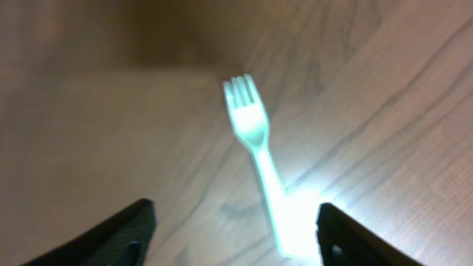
Query: the fork relative to the jaws, all three axes please
Use cm. Roughly is fine.
Result: 1 right, then 1 up, then 10 forward
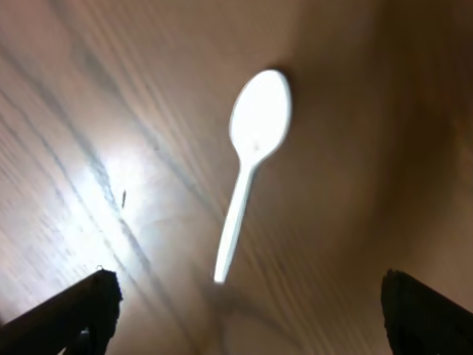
Query: the spoon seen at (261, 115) relative to the jaws, all three axes please
Use cm. Roughly is fine.
Result: 1 right, then 1 up, then 15 forward
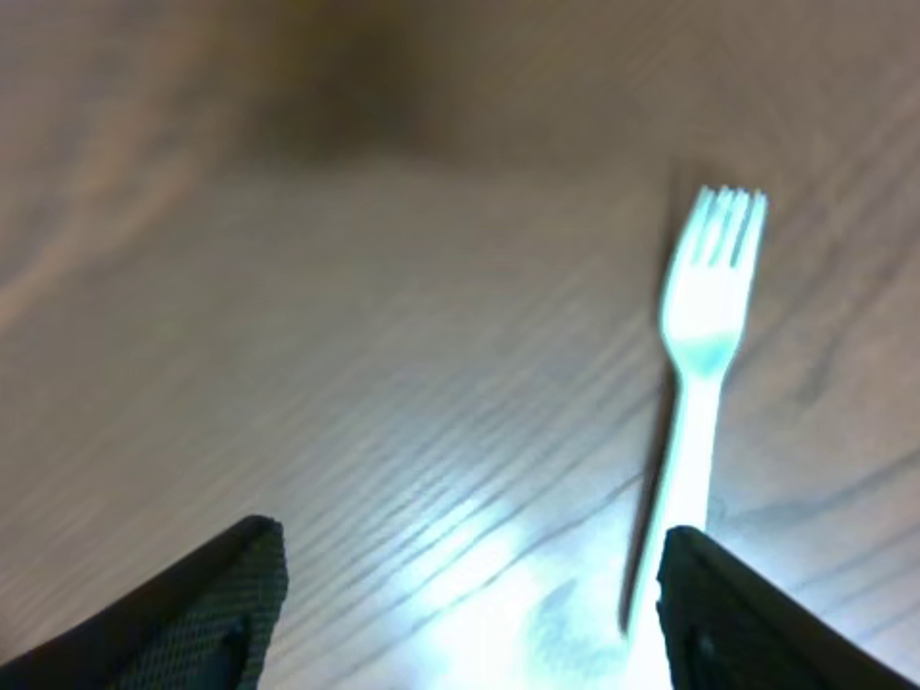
Query: the fork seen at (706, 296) relative to the jaws, all three axes please
Use cm. Roughly is fine.
Result: 7 right, then 0 up, then 11 forward
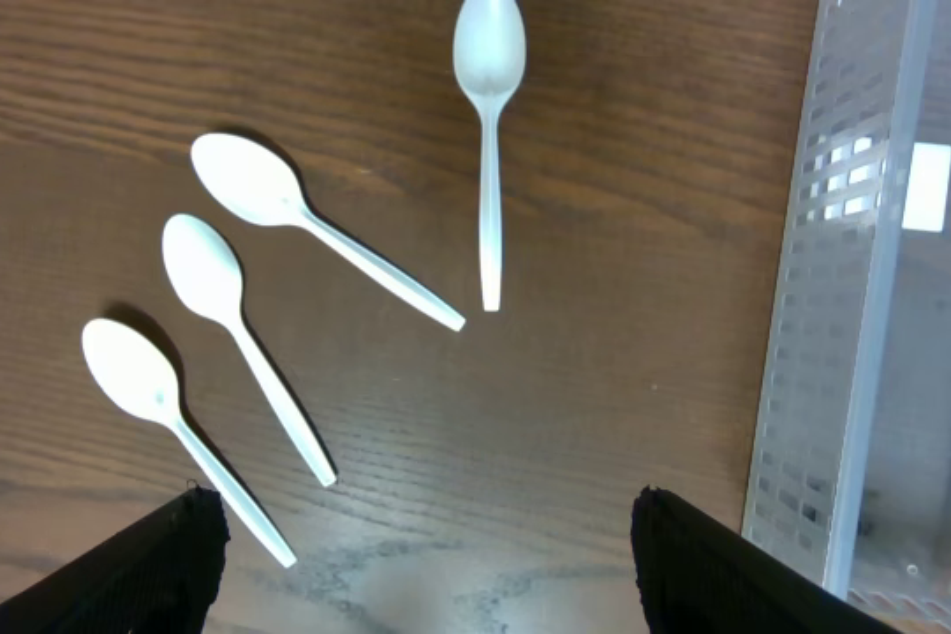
Query: the white spoon seen at (490, 41) relative to the jaws, all three axes please
Use cm. Roughly is fine.
Result: 4 right, then 7 up, then 25 forward
